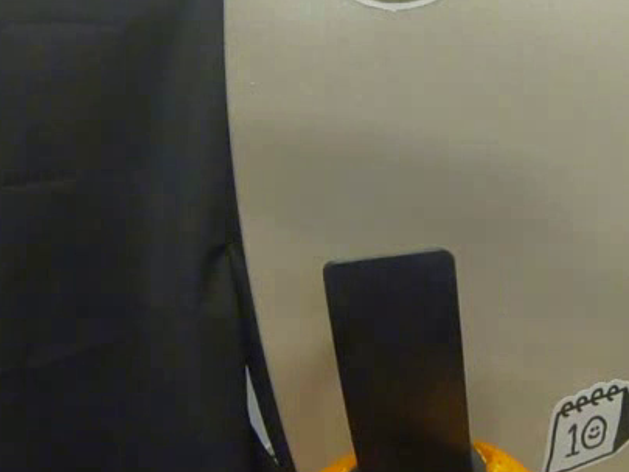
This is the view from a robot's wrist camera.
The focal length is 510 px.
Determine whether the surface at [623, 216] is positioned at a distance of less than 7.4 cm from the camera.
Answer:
No.
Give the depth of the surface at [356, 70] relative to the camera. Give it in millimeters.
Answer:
149 mm.
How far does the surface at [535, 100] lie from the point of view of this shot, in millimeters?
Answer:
152 mm.
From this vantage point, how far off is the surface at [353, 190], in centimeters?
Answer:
15.1 cm.
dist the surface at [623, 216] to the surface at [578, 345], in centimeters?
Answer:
5.6 cm.
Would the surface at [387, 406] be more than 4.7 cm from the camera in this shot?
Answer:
Yes.
